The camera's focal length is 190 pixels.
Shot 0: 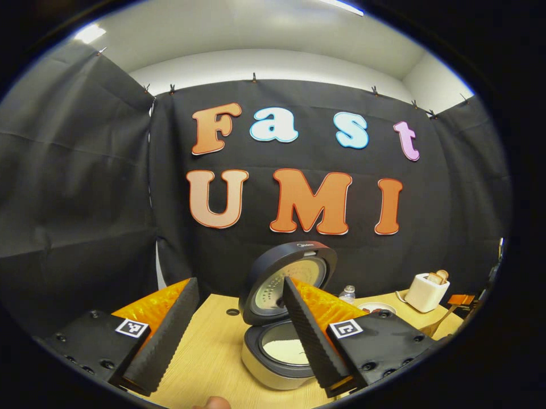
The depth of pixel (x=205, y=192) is 0.816 m.
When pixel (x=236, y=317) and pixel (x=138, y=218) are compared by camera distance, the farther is pixel (x=138, y=218).
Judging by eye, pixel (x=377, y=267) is 0.770 m from the camera.
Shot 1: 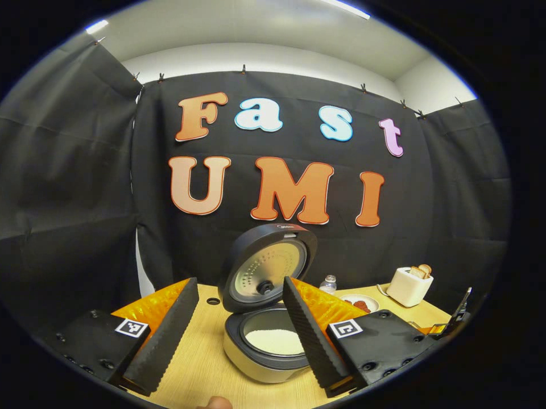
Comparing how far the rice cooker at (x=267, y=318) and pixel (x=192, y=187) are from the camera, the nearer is the rice cooker at (x=267, y=318).
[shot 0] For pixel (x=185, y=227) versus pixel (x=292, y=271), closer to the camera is pixel (x=292, y=271).
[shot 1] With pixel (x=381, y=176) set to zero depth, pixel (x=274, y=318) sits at -0.450 m.
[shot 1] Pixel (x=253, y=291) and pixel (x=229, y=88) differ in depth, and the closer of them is pixel (x=253, y=291).
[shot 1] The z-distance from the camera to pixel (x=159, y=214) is 0.800 m.
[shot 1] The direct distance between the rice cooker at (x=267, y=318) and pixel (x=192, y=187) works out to 0.683 m.
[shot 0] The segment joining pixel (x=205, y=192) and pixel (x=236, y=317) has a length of 0.653 m.
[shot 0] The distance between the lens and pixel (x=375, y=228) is 0.774 m.
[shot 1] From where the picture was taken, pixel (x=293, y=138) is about 0.792 m away.
